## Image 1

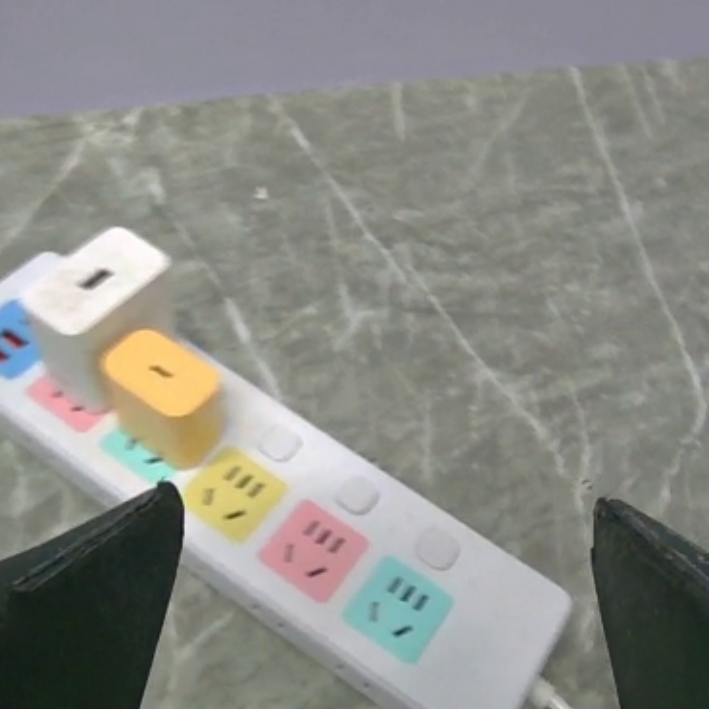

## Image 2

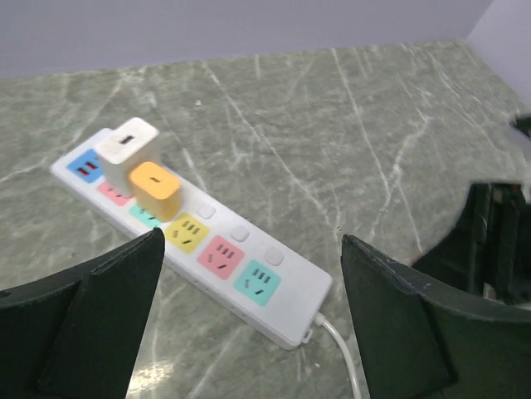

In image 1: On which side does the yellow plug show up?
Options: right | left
left

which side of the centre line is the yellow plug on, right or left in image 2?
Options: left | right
left

